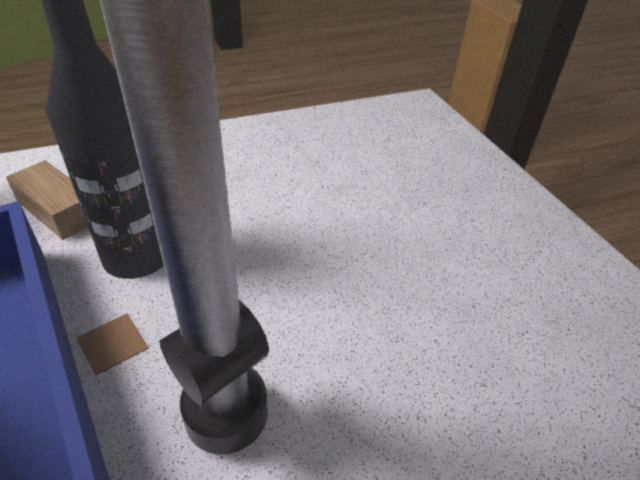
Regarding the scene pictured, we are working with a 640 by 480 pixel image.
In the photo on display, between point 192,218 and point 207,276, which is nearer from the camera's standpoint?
point 192,218

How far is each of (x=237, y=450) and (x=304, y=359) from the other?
0.343 feet

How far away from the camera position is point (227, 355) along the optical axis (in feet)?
1.119

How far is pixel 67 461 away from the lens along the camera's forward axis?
15.53 inches

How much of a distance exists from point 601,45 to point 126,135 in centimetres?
377.0

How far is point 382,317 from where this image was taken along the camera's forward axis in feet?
1.691

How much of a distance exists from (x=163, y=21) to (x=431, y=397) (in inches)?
14.91

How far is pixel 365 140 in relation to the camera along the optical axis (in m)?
0.766

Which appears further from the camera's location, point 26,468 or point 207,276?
point 26,468

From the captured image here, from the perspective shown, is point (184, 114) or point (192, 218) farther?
point (192, 218)

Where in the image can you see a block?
(49,198)

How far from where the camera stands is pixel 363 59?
3.052 metres

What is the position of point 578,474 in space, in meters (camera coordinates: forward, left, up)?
(0.405, -0.208, -0.189)

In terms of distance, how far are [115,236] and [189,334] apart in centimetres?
22.2

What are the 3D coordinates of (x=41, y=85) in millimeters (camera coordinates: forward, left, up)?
(2653, 1469, 815)

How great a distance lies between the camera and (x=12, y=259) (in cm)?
53.7

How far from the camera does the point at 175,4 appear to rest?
0.187 m

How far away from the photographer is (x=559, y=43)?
4.357 feet
